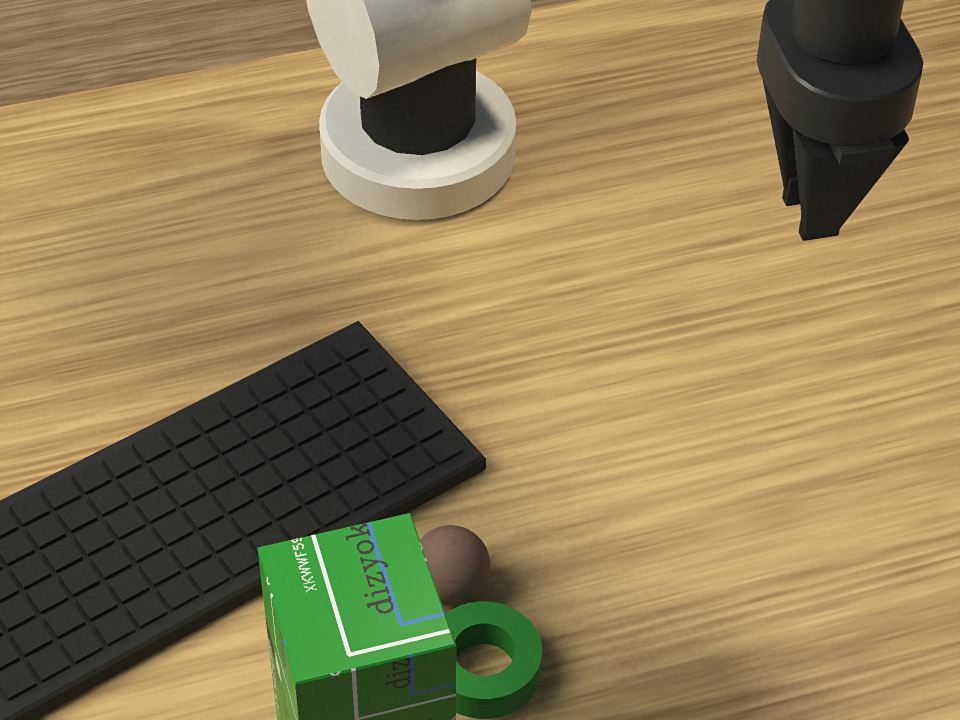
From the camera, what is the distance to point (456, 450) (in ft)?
3.654

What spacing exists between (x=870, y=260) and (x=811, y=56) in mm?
440

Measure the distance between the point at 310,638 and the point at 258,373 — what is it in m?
0.358

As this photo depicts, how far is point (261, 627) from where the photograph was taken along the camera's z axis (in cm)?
105.3

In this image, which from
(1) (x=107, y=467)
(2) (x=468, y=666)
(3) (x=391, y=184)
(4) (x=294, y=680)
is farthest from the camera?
(3) (x=391, y=184)

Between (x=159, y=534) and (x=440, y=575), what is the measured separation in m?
0.159

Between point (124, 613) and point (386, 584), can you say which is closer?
point (386, 584)

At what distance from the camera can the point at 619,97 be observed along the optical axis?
1.345 m

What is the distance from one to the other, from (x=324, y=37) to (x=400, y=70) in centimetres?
7.2

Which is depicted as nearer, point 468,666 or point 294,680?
point 294,680

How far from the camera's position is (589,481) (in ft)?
3.681

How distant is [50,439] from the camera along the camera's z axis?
113.7 cm

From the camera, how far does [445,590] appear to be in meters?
1.037

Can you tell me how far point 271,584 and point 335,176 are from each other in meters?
0.479

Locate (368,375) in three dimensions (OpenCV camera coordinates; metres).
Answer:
(-0.065, 0.009, 1.151)

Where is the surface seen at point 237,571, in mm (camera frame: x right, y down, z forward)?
(-129, 113, 1056)

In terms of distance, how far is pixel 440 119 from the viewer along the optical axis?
123.4cm

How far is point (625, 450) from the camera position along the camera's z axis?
1138 millimetres

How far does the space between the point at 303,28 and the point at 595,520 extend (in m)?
1.562

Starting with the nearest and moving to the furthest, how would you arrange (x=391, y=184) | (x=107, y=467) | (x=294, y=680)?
1. (x=294, y=680)
2. (x=107, y=467)
3. (x=391, y=184)

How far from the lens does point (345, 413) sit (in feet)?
3.710

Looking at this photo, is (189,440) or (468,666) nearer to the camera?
(468,666)

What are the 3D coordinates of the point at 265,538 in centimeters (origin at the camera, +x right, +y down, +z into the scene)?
(-11.6, 9.6, 107.1)
